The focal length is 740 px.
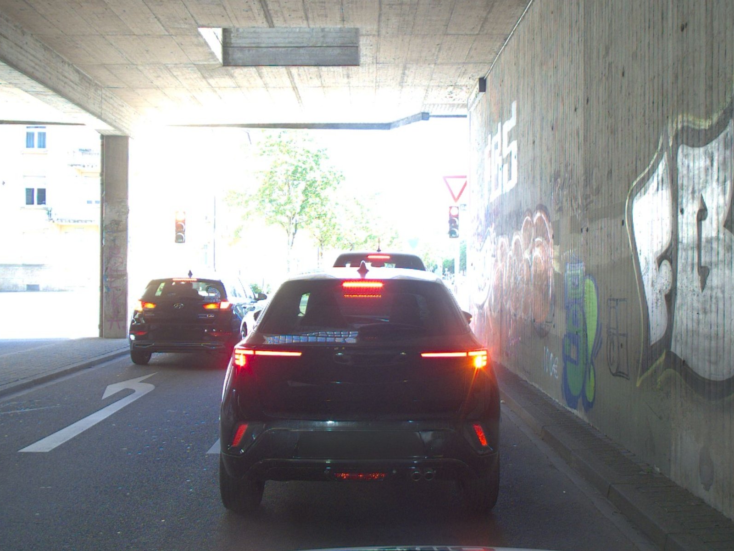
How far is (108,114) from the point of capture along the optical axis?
14.3 metres

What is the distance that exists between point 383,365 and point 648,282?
2.61 m

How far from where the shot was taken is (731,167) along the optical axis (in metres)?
4.46

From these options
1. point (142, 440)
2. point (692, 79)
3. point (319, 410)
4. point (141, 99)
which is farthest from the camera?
point (141, 99)

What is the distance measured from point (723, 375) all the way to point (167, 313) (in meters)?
8.80

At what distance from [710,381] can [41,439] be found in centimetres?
560

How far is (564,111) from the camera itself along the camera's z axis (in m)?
8.19

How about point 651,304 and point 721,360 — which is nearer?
point 721,360

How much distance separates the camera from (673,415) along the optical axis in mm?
5302

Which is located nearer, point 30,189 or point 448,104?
point 448,104

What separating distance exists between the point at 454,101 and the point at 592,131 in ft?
27.7

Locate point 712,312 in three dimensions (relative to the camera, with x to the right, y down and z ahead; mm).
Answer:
(2225, 228, 4685)

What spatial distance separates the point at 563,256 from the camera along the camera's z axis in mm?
8307

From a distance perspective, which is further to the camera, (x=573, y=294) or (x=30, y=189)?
(x=30, y=189)

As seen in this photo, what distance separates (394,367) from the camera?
4.28 metres

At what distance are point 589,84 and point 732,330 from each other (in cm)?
355

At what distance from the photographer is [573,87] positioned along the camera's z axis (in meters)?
7.87

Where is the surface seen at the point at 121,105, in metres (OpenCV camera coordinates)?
(-4.90, -3.22, 14.98)

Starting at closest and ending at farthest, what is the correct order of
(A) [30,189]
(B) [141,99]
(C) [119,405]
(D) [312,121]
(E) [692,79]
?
(E) [692,79] < (C) [119,405] < (B) [141,99] < (D) [312,121] < (A) [30,189]

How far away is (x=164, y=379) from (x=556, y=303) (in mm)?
5591

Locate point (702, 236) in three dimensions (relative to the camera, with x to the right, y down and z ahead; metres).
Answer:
(2.24, -0.25, 4.86)

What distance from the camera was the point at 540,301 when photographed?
9.41 meters

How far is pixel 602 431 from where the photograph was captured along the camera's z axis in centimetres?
673
